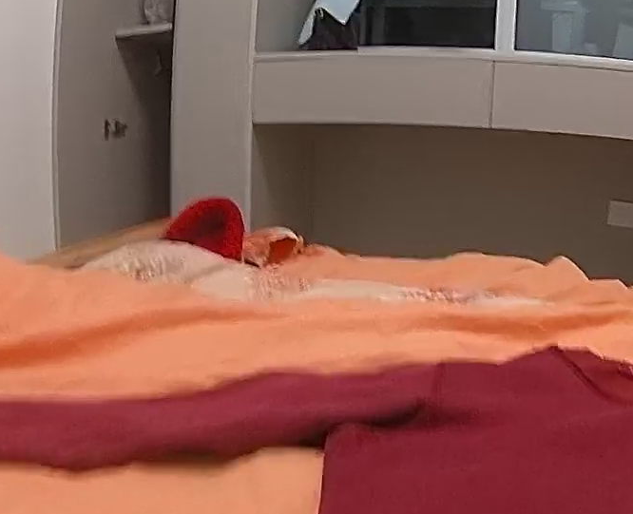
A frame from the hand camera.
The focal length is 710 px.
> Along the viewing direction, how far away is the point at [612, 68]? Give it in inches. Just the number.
67.8
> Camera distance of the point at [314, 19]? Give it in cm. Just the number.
210.9
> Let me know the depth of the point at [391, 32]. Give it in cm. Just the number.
262.5
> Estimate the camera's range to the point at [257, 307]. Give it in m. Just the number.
0.717
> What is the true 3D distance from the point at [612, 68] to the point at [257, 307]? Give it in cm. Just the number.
140.6
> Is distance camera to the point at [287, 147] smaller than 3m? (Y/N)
Y
